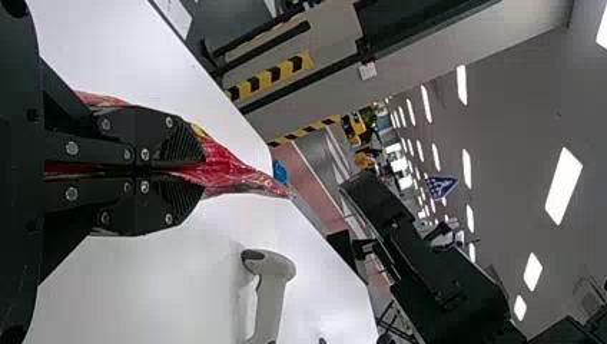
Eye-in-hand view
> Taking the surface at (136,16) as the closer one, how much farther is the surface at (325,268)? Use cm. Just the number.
62
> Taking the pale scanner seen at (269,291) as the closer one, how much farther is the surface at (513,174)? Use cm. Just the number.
404
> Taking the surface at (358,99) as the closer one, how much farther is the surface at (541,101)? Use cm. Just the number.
48
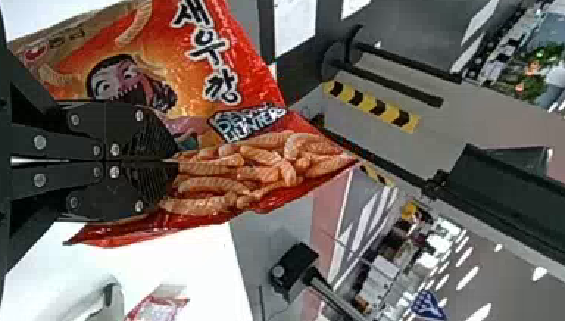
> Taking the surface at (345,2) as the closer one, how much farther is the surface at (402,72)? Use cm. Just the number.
63
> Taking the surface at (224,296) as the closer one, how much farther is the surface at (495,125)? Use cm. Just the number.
89
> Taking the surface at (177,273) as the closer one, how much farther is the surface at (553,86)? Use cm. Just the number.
890
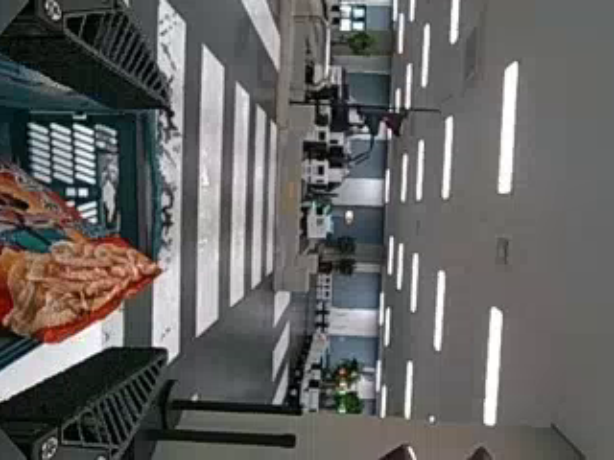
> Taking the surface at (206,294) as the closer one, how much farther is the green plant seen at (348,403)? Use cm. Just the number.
690
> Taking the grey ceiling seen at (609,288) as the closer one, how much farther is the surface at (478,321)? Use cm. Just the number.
229
